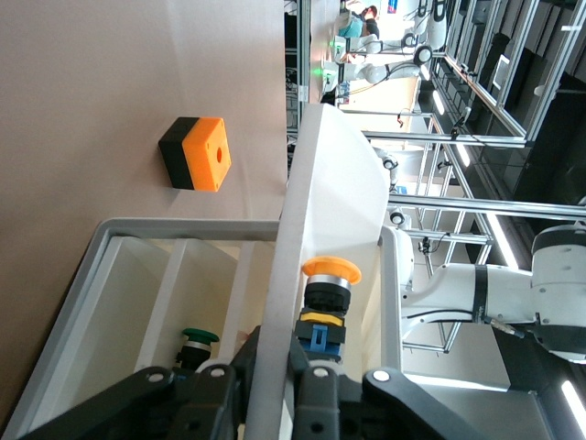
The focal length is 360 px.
Input: Determine whether the point at [355, 214] is positioned at a distance of less than 50cm from the camera.
A. Yes B. No
Output: A
Input: In three-dimensional space, how far apart are the point at [271, 285] and the green-capped button at pixel [194, 346]?
A. 14.9cm B. 59.9cm C. 23.7cm D. 37.6cm
Output: C
Input: distance camera the point at [248, 330]
A. 52.8cm B. 13.7cm C. 33.7cm D. 21.5cm
Output: C
